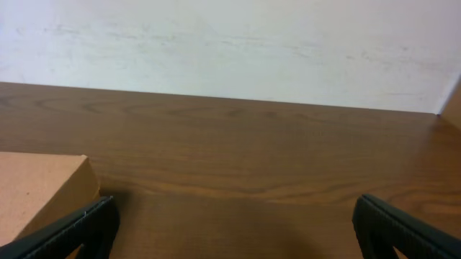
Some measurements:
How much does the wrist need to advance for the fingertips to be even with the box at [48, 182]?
Around 7.9 cm to go.
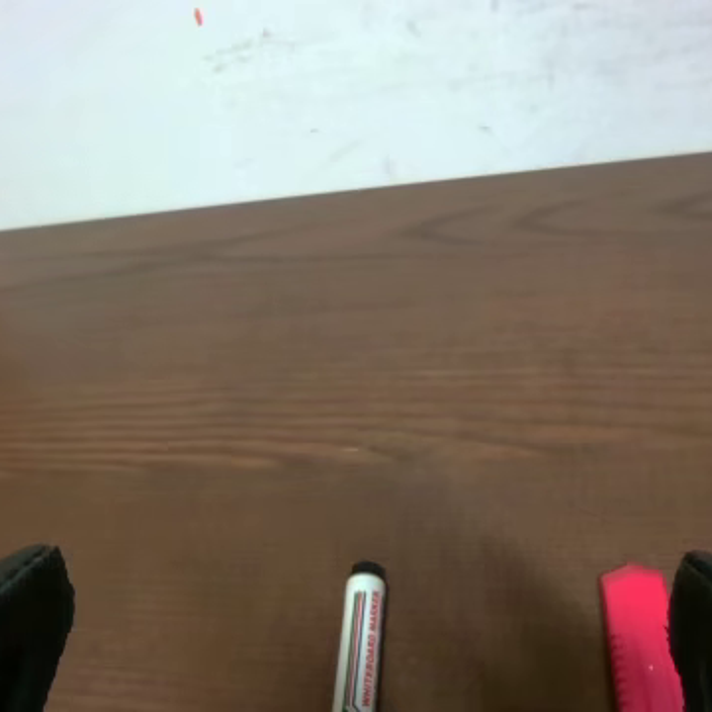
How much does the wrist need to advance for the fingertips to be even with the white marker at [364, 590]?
Around 11.8 cm to go.
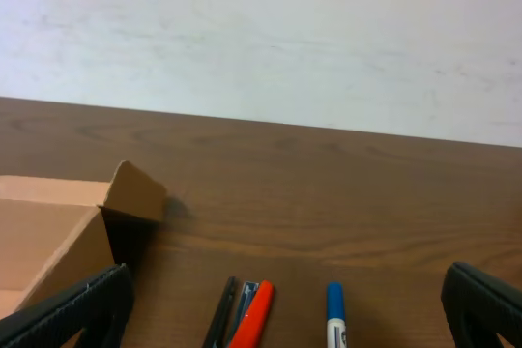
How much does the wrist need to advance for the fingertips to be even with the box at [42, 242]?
Around 11.8 cm to go.
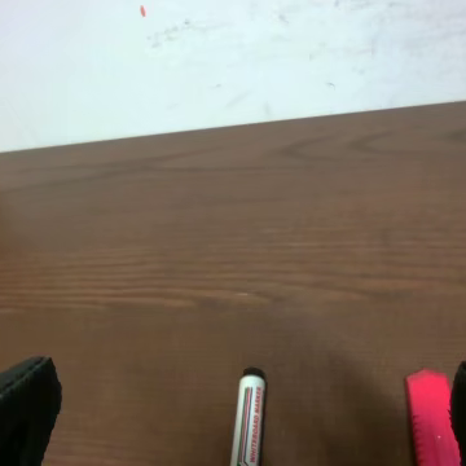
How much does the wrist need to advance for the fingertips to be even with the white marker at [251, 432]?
Around 9.0 cm to go.
